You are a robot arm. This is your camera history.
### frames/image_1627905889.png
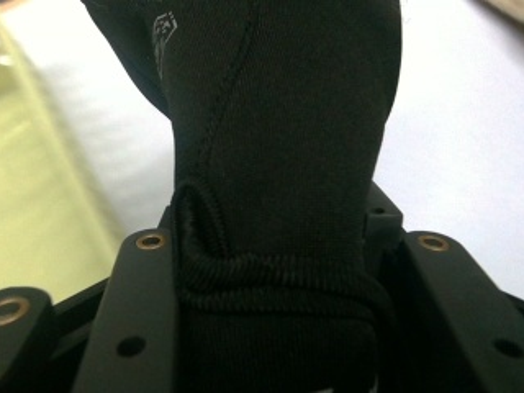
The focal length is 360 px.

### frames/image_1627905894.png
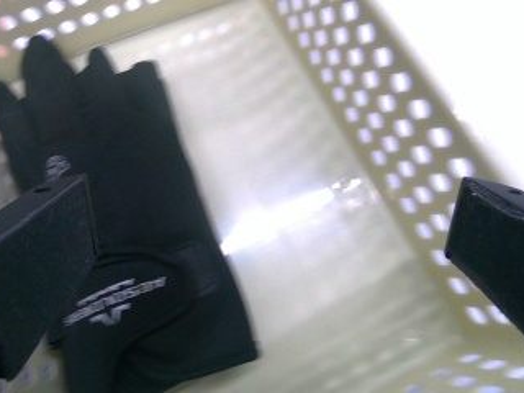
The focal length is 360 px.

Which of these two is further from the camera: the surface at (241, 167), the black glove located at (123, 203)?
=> The surface at (241, 167)
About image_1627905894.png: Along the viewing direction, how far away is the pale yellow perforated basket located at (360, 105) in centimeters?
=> 19.4 centimeters
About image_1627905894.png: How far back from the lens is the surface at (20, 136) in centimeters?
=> 19.1 centimeters
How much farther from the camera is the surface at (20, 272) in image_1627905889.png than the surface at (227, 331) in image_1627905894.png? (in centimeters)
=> 3.9 centimeters
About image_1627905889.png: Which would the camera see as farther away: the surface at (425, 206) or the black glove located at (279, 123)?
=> The surface at (425, 206)
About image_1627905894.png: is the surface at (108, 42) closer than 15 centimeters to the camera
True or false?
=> False
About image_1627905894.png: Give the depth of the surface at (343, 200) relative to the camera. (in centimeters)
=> 20.9 centimeters
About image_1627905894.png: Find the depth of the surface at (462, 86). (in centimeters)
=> 24.1 centimeters
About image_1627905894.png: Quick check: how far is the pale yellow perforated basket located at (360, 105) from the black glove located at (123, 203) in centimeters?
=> 13.5 centimeters
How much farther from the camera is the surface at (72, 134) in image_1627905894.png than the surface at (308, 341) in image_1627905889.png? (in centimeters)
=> 12.8 centimeters
